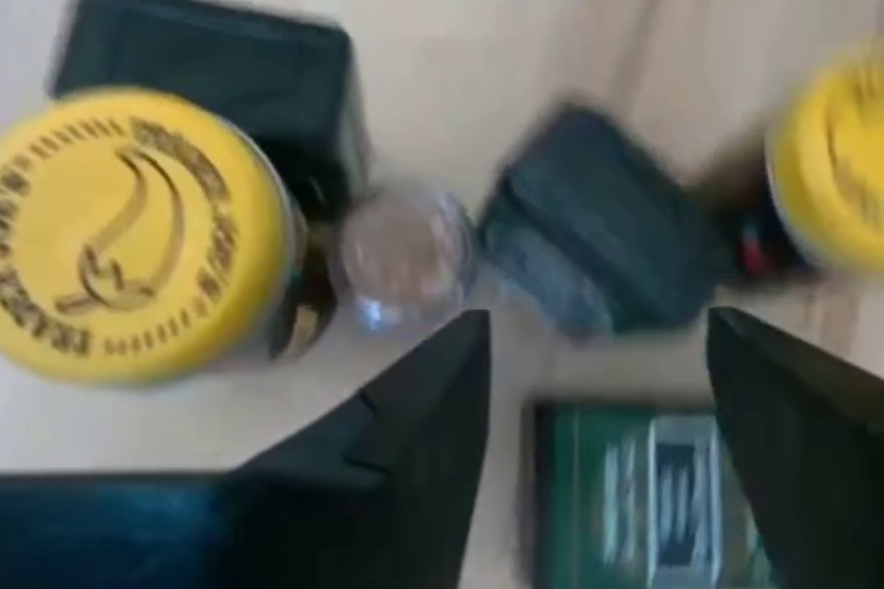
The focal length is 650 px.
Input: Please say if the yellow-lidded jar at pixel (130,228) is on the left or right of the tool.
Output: left
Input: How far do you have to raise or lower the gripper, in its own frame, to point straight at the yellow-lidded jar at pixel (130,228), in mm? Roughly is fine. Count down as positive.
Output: -21
